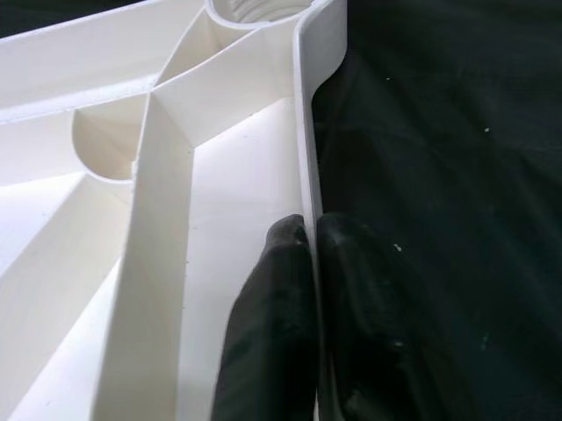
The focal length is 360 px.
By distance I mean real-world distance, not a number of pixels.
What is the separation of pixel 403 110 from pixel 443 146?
0.026 m

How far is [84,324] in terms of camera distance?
134 millimetres

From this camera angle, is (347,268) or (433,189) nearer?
(347,268)

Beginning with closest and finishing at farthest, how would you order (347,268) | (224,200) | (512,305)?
(347,268), (512,305), (224,200)

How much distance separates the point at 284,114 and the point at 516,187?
9.3 centimetres

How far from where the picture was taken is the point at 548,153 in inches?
5.10

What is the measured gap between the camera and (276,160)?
5.73 inches

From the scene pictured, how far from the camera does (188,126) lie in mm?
157

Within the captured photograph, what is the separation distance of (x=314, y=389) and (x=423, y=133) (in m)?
0.120

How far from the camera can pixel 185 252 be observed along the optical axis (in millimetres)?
138

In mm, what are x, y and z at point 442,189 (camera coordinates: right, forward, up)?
(59, 135, 8)

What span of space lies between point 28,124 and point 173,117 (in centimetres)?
7.8

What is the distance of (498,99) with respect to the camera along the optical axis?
0.147 m

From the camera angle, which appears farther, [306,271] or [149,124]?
[149,124]

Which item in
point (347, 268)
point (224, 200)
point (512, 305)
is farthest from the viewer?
point (224, 200)

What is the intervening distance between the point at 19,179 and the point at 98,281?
0.267 ft

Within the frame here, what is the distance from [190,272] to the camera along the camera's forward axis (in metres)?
0.139

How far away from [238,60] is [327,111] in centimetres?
4.7

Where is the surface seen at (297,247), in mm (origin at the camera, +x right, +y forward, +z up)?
(2, 72, -8)

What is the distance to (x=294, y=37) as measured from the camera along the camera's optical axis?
137 mm

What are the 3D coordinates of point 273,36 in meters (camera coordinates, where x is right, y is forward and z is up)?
(-0.005, 0.152, 0.074)

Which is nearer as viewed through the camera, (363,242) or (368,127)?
(363,242)

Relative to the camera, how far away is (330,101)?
6.74 inches
